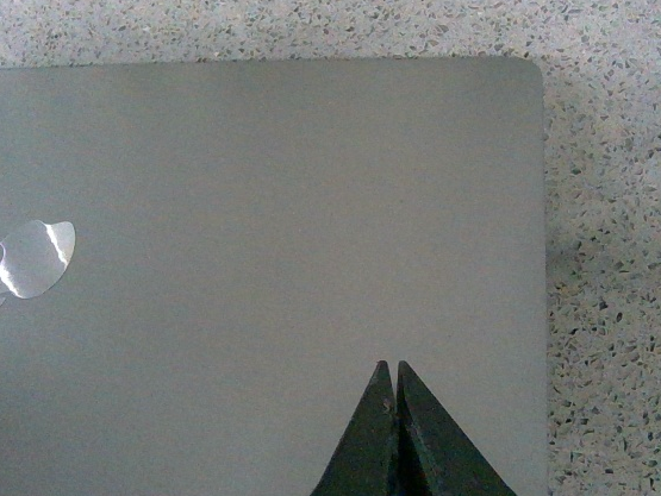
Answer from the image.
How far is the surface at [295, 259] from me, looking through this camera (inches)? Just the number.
6.7
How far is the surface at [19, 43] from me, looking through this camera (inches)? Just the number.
9.9
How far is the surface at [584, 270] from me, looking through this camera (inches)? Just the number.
6.4
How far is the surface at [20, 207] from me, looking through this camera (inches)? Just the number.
8.5
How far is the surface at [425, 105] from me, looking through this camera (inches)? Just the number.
7.1
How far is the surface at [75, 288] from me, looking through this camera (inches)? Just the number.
7.6
